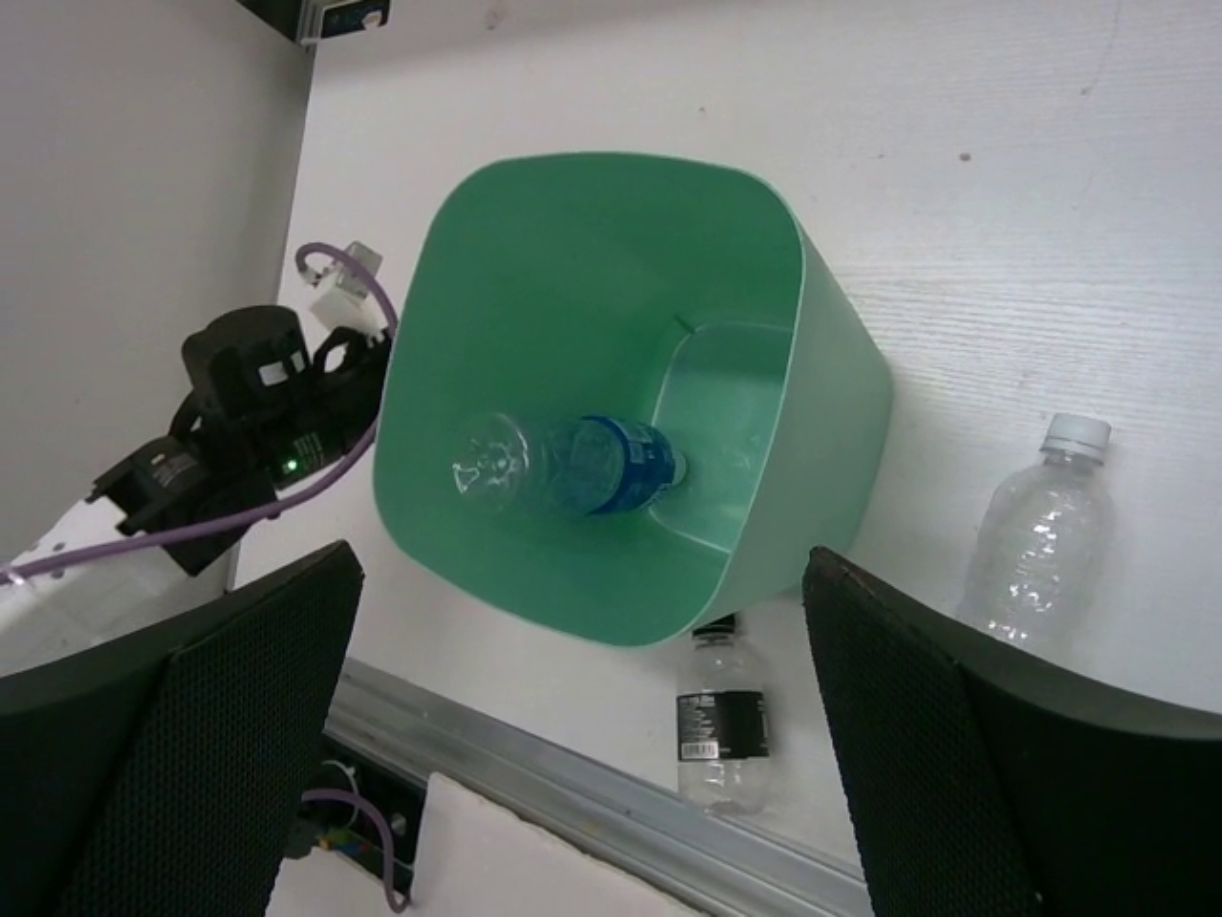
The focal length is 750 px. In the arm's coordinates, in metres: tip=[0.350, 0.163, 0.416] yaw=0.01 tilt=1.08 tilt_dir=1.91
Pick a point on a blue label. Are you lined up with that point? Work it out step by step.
Blue label: at (652, 467)
Going straight down, the gripper lands at: (915, 550)
Gap right in the picture ≈ -0.148 m
Gap up in the picture ≈ 0.053 m
Picture right, in the arm's axes = (cos(yaw), sin(yaw)) = (cos(0.01), sin(0.01)) = (1.000, 0.010)
Picture up, in the arm's axes = (-sin(yaw), cos(yaw)) = (-0.010, 1.000)
Move = gap right × picture right + gap up × picture up = -0.148 × (1.000, 0.010) + 0.053 × (-0.010, 1.000) = (-0.149, 0.052) m
Target = tip + move = (0.350, 0.163) + (-0.149, 0.052) = (0.201, 0.215) m
Distance to move = √((-0.149)² + 0.052²) = 0.158 m
Lined up (within 0.02 m)? 0.158 ≥ 0.02, so no
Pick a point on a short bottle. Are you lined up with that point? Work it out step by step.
Short bottle: at (722, 717)
Going straight down, the gripper lands at: (915, 550)
Gap right in the picture ≈ -0.114 m
Gap up in the picture ≈ -0.110 m
Picture right, in the arm's axes = (cos(yaw), sin(yaw)) = (cos(0.01), sin(0.01)) = (1.000, 0.010)
Picture up, in the arm's axes = (-sin(yaw), cos(yaw)) = (-0.010, 1.000)
Move = gap right × picture right + gap up × picture up = -0.114 × (1.000, 0.010) + (-0.110) × (-0.010, 1.000) = (-0.113, -0.111) m
Target = tip + move = (0.350, 0.163) + (-0.113, -0.111) = (0.237, 0.052) m
Distance to move = √((-0.113)² + (-0.111)²) = 0.158 m
Lined up (within 0.02 m)? 0.158 ≥ 0.02, so no
